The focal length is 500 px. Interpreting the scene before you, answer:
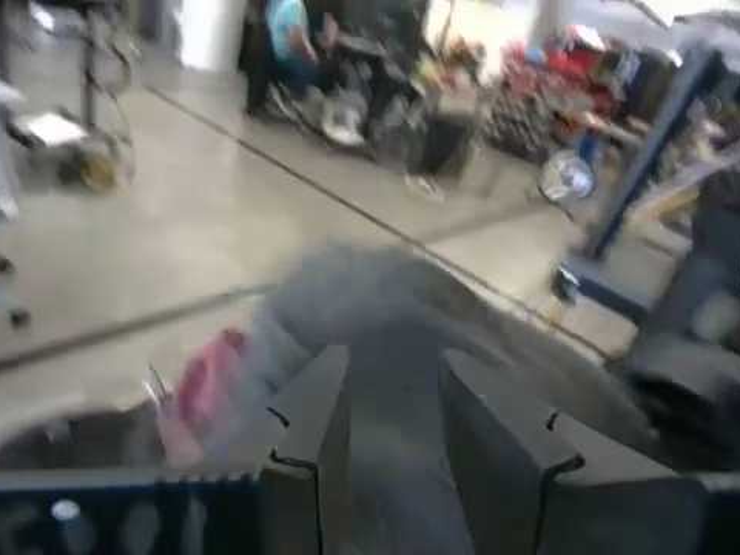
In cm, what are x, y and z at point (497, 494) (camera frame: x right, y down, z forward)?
(1.9, 3.3, 7.5)

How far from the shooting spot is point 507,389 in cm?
8.4

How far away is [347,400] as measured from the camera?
0.301 ft

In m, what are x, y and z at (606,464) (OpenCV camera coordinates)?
(0.029, 0.023, 0.061)

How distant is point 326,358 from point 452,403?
26mm

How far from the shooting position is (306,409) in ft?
0.24

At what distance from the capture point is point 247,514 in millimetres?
36

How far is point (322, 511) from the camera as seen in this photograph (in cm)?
6.7

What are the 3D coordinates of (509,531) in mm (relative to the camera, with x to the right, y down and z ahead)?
(20, 36, 71)

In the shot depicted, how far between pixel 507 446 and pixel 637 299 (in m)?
0.94

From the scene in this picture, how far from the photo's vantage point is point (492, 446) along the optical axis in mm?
77

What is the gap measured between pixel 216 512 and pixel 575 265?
101.4 centimetres

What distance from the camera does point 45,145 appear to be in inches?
109.79

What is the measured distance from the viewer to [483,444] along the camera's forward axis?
80 millimetres

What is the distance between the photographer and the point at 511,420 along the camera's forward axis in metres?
0.07

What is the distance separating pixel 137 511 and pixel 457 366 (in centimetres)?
6.9
